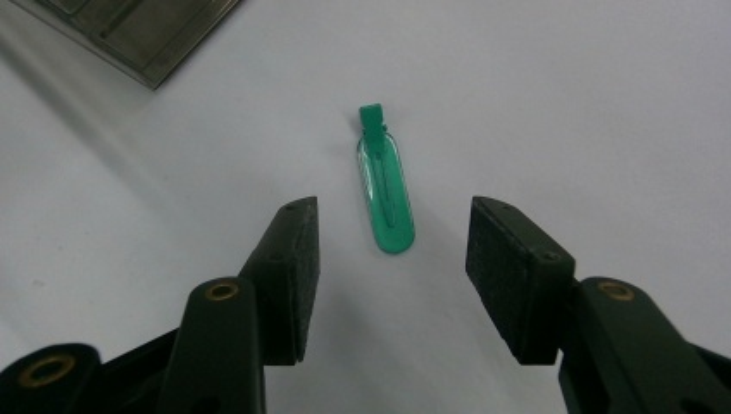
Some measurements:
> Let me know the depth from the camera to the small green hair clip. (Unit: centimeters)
13.7cm.
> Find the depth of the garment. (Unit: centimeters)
Not found.
